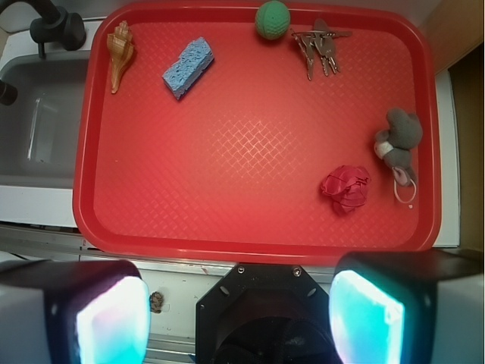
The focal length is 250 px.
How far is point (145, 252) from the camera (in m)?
0.271
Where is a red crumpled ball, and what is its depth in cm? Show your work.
Position in the image: (345, 188)
Opposite edges: (334, 169), (361, 206)
Size in the image = √((361 - 334)² + (206 - 169)²) = 46 px
Real size ≈ 4.8 cm
Distance from the camera = focal length · real size / size in the image = 250 · 4.8 / 46 = 26.1 cm
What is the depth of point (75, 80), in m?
0.317
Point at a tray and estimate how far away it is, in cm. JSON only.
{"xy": [227, 151], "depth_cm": 28.9}
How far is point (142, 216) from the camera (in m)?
0.285
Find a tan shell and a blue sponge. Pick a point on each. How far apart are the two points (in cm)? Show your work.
Tan shell: at (120, 52), depth ≈ 28.8 cm
Blue sponge: at (188, 67), depth ≈ 27.9 cm
Gap in the image plane ≈ 8.7 cm
Depth gap = 28.8 - 27.9 = 0.9 cm
Straight-line distance = √(gap in the image plane² + depth gap²) = √(8.7² + 0.9²) = 8.7 cm
